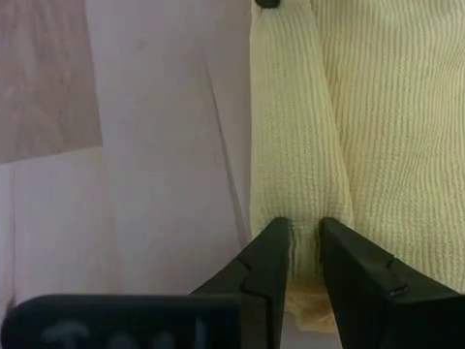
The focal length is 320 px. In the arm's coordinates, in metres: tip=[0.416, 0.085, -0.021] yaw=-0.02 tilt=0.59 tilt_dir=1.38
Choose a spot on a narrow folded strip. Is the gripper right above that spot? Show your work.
Narrow folded strip: at (301, 209)
Going straight down, the gripper lands at: (301, 229)
Offset right in the image: about -0.001 m
Offset up in the image: about 0.006 m
Image right, in the arm's axes = (cos(yaw), sin(yaw)) = (cos(-0.02), sin(-0.02)) = (1.000, -0.020)
Image up, in the arm's axes = (-sin(yaw), cos(yaw)) = (0.020, 1.000)
Move = offset right * image right + offset up * image up = -0.001 * (1.000, -0.020) + 0.006 * (0.020, 1.000) = (-0.001, 0.006) m
New position = tip + move = (0.416, 0.085) + (-0.001, 0.006) = (0.415, 0.091) m
Length of the move = sqrt((-0.001)^2 + 0.006^2) = 0.006 m
Lined up (within 0.02 m)? 0.006 < 0.02, so yes
